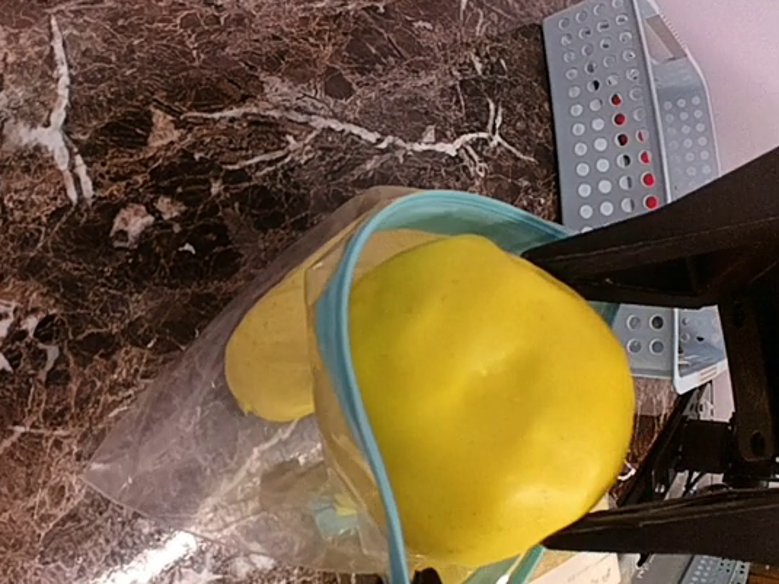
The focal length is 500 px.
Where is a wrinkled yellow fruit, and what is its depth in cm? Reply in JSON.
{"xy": [494, 380], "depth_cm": 8.8}
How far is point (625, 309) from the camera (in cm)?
29.1
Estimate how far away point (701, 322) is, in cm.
41.9
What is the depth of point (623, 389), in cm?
9.3
